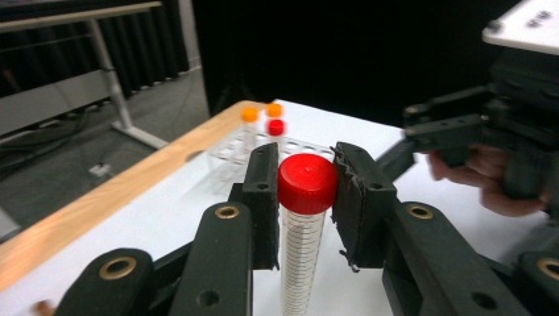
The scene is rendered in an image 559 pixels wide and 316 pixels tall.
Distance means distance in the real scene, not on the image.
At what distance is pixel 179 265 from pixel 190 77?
2.74m

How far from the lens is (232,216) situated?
6.7 centimetres

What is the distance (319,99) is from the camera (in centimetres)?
122.0

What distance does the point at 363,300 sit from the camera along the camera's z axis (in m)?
0.28

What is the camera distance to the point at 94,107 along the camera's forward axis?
2.03 meters

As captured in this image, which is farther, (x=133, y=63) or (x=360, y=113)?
(x=133, y=63)

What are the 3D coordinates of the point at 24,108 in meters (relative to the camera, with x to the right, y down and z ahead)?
(-1.200, -0.236, 1.337)

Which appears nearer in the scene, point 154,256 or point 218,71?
point 154,256

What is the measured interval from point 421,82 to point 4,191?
1847mm

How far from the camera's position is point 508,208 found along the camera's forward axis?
8.52 inches

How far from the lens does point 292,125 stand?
22.21 inches

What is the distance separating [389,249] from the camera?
0.07m

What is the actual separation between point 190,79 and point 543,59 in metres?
2.62

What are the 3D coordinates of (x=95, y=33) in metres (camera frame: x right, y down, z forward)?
(-0.933, -0.636, 1.440)

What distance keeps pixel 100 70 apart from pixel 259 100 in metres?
0.87

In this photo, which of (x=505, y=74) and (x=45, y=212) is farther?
(x=45, y=212)

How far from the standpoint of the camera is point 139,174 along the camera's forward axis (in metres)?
0.48
